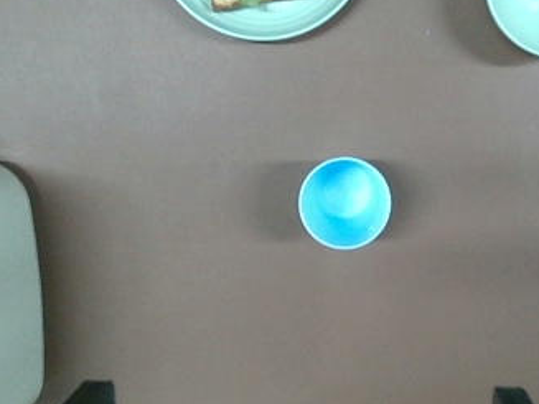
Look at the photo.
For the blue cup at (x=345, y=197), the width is 8.3 cm.
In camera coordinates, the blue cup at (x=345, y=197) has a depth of 61.0 cm.
